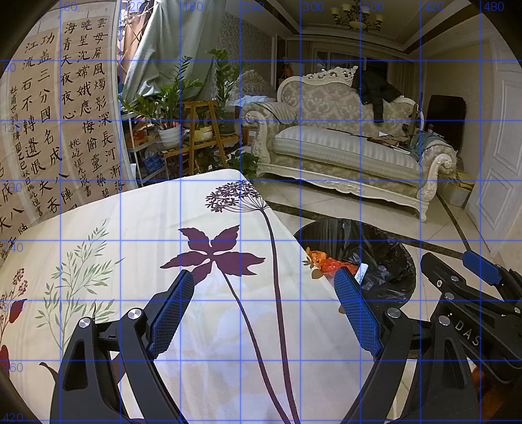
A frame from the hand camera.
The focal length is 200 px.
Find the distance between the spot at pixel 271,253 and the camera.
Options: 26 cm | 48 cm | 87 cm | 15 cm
26 cm
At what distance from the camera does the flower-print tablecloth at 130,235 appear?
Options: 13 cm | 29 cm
29 cm
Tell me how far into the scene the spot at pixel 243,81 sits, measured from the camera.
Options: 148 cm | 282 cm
282 cm
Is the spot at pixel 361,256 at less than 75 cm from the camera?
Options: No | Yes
Yes
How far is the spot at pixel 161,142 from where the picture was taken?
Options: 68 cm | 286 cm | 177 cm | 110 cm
110 cm
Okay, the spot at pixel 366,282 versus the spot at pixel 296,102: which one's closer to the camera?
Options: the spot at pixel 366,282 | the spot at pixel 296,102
the spot at pixel 366,282
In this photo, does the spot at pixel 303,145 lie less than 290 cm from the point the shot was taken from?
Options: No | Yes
Yes
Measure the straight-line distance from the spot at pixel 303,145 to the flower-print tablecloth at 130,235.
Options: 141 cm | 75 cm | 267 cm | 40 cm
141 cm
